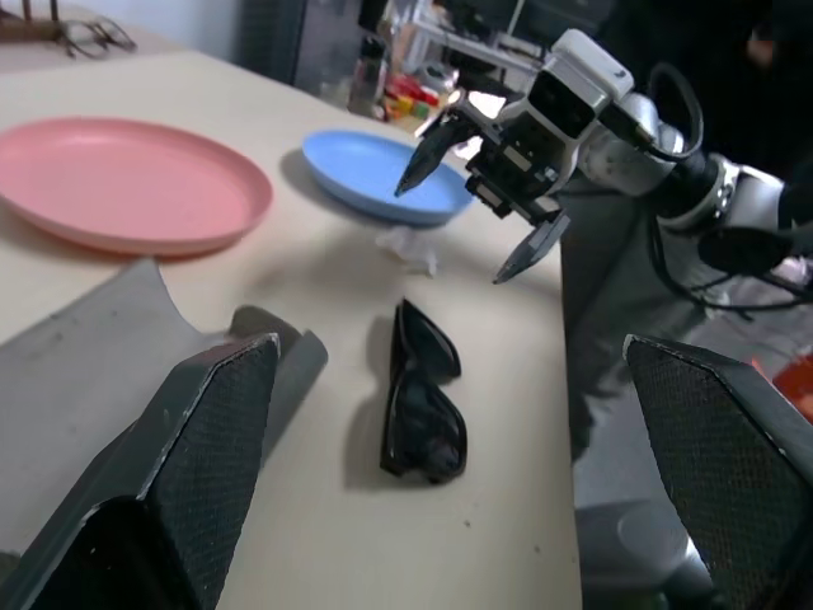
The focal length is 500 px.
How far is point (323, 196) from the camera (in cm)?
49.1
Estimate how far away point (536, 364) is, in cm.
37.5
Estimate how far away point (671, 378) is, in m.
0.086
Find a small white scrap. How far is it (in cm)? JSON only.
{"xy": [409, 245], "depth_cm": 42.7}
